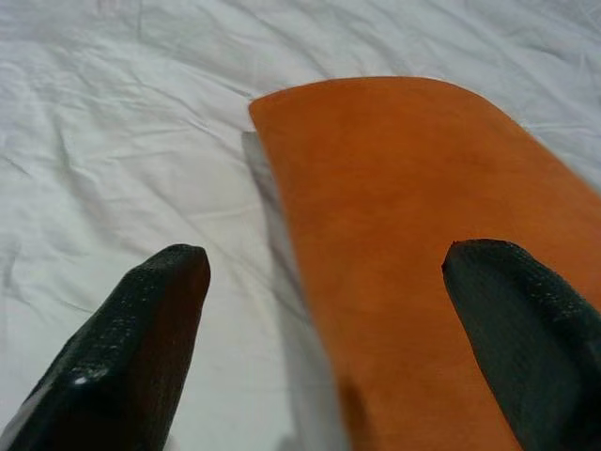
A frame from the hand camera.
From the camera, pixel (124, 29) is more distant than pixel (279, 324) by 120 millimeters.
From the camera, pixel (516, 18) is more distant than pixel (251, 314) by 148 millimeters.
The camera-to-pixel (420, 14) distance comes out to 313 millimeters.
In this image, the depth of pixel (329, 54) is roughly 280 millimeters.
